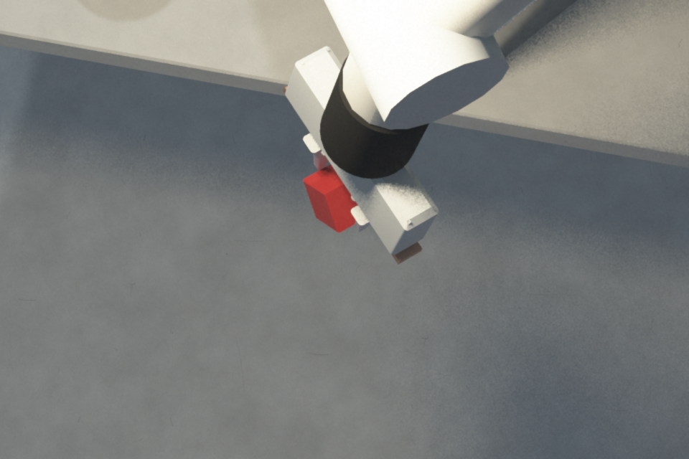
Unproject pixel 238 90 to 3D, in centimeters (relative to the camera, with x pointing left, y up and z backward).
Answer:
(11.3, 14.9, -226.2)

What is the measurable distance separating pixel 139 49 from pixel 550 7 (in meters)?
0.302

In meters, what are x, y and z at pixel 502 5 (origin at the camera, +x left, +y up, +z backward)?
(-0.079, 0.113, -1.063)

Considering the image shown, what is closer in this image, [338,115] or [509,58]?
[338,115]

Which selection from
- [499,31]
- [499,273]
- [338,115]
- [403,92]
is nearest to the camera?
[403,92]

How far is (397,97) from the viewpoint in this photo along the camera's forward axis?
108.0cm

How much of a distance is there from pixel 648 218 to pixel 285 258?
0.383 meters

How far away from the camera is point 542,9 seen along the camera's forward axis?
151.6cm

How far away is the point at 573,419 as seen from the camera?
2156mm

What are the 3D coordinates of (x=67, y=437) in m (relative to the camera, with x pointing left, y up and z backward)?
(0.283, -0.213, -2.161)

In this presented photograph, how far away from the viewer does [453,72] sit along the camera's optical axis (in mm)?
1075

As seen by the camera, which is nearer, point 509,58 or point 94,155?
point 509,58

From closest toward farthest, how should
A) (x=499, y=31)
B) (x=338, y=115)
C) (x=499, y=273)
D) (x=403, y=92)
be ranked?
(x=403, y=92), (x=338, y=115), (x=499, y=31), (x=499, y=273)

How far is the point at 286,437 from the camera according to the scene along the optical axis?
2.157 m

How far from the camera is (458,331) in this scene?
2184 millimetres

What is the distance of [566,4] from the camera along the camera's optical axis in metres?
1.550

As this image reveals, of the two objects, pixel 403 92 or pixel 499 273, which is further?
pixel 499 273

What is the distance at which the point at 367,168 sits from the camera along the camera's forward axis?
1222mm

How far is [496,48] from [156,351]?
1.149m

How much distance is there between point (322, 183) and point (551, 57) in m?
0.288

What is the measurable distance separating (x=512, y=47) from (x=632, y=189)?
71.0 centimetres

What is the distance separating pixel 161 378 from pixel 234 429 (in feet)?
0.305

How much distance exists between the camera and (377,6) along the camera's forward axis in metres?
1.085
